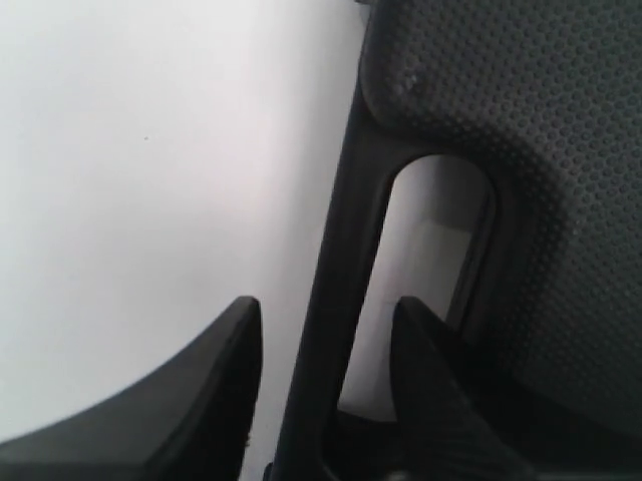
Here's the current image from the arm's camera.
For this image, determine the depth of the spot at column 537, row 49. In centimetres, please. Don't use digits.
nine centimetres
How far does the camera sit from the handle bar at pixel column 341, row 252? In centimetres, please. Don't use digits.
thirteen centimetres
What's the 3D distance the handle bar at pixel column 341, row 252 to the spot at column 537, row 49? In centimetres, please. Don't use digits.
six centimetres
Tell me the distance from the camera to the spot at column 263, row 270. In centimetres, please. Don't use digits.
eighteen centimetres
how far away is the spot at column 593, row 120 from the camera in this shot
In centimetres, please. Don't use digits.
nine centimetres
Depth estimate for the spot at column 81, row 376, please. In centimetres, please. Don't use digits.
twenty centimetres
